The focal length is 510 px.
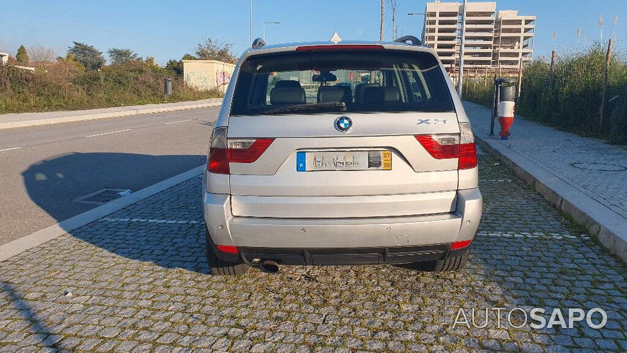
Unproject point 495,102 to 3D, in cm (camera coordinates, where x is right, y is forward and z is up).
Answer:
(440, 1244, 180)

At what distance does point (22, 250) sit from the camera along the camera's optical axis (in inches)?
184

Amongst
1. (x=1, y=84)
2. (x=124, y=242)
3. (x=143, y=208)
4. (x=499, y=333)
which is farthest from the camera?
(x=1, y=84)

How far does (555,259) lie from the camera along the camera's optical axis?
432cm

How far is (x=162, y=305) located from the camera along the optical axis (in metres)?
3.47

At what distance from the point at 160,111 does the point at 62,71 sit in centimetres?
624

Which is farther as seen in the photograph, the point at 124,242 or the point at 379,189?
the point at 124,242

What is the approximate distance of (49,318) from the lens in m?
3.27

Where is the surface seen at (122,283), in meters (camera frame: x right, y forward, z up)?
(-1.44, 3.88, -0.81)

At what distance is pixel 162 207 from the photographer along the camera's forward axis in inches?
244

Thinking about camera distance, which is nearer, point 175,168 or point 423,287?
point 423,287

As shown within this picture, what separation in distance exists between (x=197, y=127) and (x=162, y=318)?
14620 mm

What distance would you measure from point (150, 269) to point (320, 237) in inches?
66.3

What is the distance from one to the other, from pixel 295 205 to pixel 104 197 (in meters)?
4.46

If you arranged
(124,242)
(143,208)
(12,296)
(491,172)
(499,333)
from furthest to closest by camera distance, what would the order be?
(491,172) → (143,208) → (124,242) → (12,296) → (499,333)

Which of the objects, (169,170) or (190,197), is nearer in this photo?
(190,197)

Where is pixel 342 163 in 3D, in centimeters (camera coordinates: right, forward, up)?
(18, 328, 8)

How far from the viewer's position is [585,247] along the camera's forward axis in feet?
15.3

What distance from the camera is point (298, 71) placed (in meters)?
3.65

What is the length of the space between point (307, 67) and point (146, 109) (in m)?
25.0

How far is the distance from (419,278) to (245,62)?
2068 mm

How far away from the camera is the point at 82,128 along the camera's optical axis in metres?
16.6

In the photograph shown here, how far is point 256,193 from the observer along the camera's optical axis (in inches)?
130
